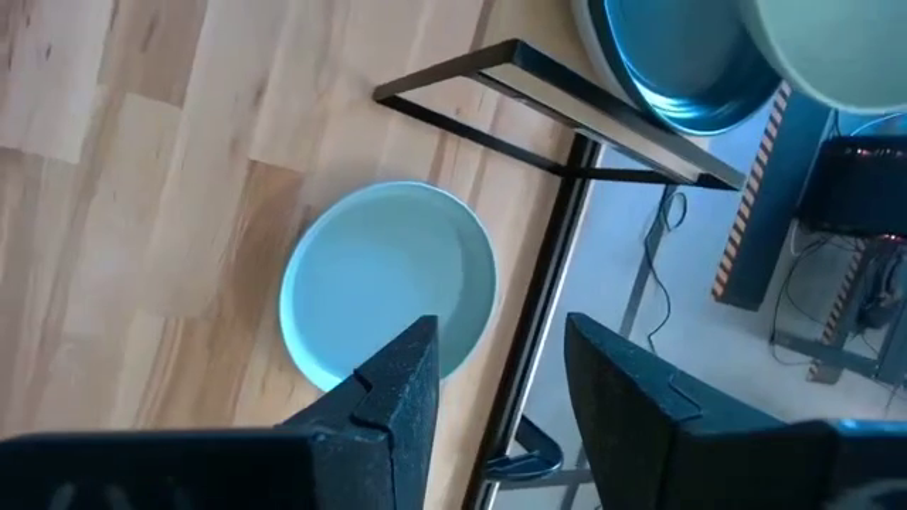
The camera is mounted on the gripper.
For the blue-grey plate near 678,54 to reach the pale blue plate near 391,262, which depth direction relative to the camera is needed: farther or closer?
=> farther
Which way must the blue-grey plate near 678,54 move to be centred horizontally in the photo, right or left?
=> left
Which direction, right or left, would a robot push the blue-grey plate near 678,54 to get it to the pale blue plate near 391,262?
=> left
